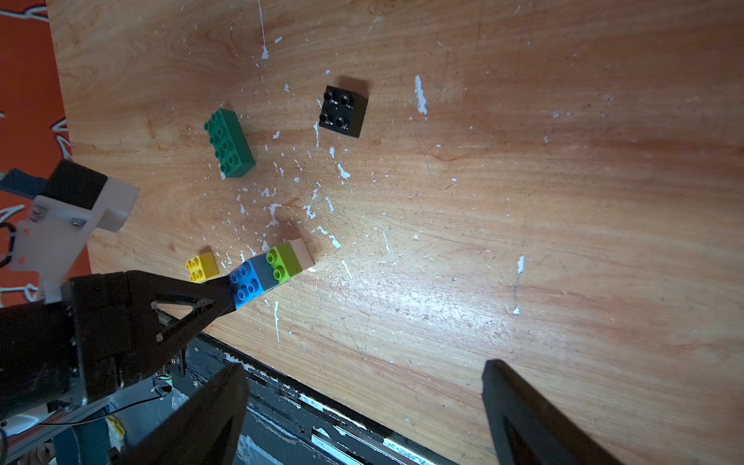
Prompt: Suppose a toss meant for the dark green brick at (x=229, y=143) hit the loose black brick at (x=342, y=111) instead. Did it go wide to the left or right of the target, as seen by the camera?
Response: Right.

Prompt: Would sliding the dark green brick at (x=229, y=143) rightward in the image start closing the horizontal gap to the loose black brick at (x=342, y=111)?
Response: Yes.

